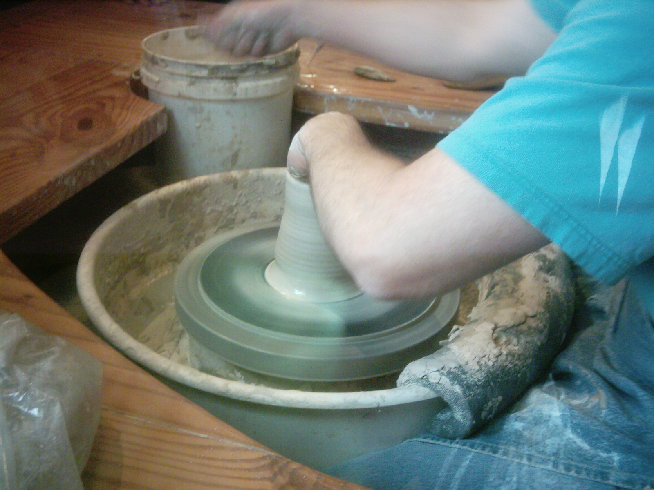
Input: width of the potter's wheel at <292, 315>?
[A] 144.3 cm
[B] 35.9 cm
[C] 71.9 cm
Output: B
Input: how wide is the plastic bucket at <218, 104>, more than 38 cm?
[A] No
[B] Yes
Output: A
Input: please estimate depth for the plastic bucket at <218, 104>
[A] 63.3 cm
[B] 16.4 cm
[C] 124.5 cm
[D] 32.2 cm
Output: C
